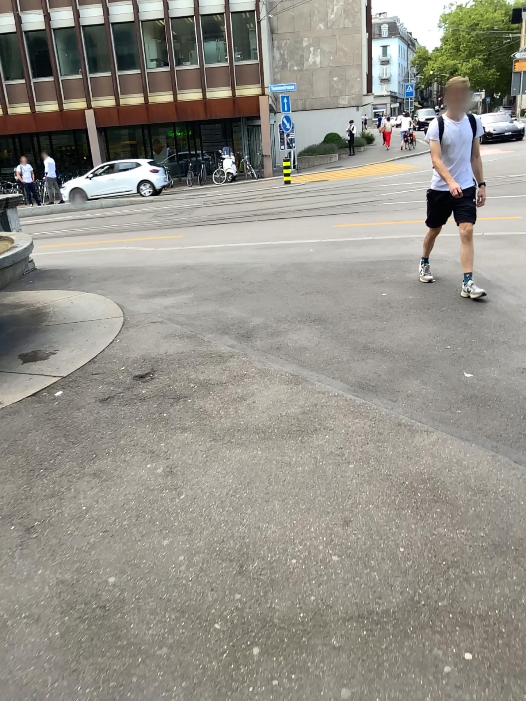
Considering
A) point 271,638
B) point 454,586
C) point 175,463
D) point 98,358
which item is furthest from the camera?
point 98,358

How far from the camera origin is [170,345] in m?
4.70

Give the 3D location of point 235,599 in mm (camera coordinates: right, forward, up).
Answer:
(-91, 2021, -891)

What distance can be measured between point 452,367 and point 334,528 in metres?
1.85

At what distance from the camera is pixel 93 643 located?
6.18 ft

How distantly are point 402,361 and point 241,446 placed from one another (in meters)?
1.50

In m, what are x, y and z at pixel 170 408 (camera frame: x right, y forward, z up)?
(-0.56, 3.58, -0.40)

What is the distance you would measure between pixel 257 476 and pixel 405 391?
4.05 feet

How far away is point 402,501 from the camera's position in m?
2.50

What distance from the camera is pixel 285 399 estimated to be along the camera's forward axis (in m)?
3.58

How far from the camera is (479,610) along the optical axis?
1913 mm

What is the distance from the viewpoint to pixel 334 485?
8.74ft

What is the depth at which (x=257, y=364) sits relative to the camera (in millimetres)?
4184

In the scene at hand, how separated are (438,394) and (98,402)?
6.94 ft

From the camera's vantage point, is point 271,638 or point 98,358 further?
point 98,358

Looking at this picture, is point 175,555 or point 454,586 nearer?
point 454,586

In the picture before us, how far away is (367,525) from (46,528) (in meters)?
1.35

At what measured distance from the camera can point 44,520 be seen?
8.37 ft

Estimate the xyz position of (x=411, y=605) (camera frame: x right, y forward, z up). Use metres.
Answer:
(0.50, 1.95, -0.88)

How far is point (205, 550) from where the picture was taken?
7.50 ft

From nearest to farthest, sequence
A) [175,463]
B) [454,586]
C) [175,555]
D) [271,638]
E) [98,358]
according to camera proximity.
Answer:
[271,638] → [454,586] → [175,555] → [175,463] → [98,358]

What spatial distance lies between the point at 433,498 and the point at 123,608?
133cm
